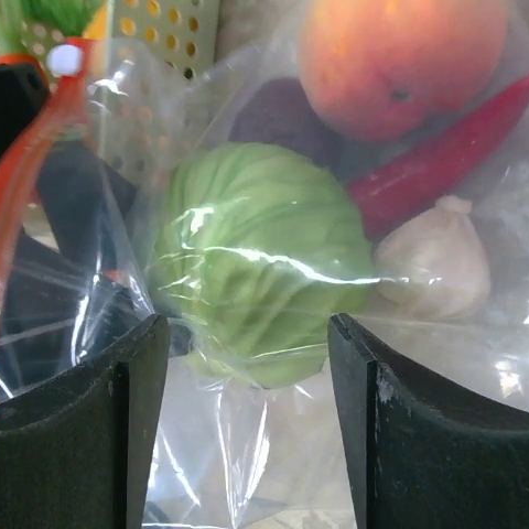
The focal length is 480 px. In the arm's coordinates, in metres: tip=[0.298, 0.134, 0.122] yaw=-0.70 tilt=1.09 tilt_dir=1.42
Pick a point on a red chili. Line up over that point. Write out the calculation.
Red chili: pixel (400, 187)
Where the gripper would land: (291, 315)
Gap right in the image ≈ 0.009 m
Gap up in the image ≈ 0.048 m
Image right, in the arm's axes = (cos(yaw), sin(yaw)) = (cos(-0.70), sin(-0.70)) = (0.765, -0.644)
Image up, in the arm's axes = (-sin(yaw), cos(yaw)) = (0.644, 0.765)
Move = gap right × image right + gap up × image up = 0.009 × (0.765, -0.644) + 0.048 × (0.644, 0.765) = (0.038, 0.031) m
New position = tip + move = (0.298, 0.134) + (0.038, 0.031) = (0.336, 0.165) m
Distance to move = √(0.038² + 0.031²) = 0.049 m
Lined up before the move (within 0.02 m)? 0.049 ≥ 0.02, so no
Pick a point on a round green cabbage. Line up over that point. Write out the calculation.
Round green cabbage: pixel (261, 256)
Where the gripper would land: (291, 315)
Gap right in the image ≈ -0.005 m
Gap up in the image ≈ 0.020 m
Image right, in the arm's axes = (cos(yaw), sin(yaw)) = (cos(-0.70), sin(-0.70)) = (0.765, -0.644)
Image up, in the arm's axes = (-sin(yaw), cos(yaw)) = (0.644, 0.765)
Move = gap right × image right + gap up × image up = -0.005 × (0.765, -0.644) + 0.020 × (0.644, 0.765) = (0.009, 0.019) m
New position = tip + move = (0.298, 0.134) + (0.009, 0.019) = (0.307, 0.153) m
Distance to move = √(0.009² + 0.019²) = 0.021 m
Lined up before the move (within 0.02 m)? 0.021 ≥ 0.02, so no
